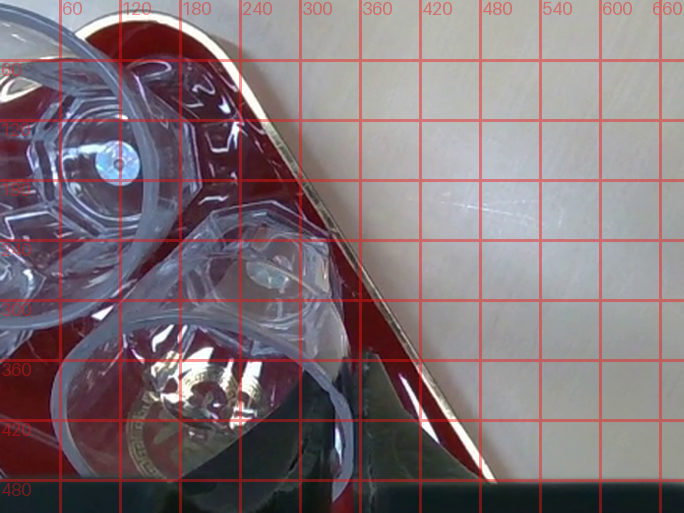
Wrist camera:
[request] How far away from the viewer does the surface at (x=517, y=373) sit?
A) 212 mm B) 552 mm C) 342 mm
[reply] A
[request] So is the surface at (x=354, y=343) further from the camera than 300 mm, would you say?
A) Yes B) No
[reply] B
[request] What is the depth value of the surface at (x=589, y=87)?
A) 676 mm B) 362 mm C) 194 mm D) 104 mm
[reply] C
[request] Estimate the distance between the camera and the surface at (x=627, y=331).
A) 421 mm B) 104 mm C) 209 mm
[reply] C
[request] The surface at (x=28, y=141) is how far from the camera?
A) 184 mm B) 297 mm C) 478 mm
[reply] A
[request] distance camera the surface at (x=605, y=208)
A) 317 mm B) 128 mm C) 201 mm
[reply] C
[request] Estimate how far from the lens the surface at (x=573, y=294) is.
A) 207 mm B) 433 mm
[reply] A
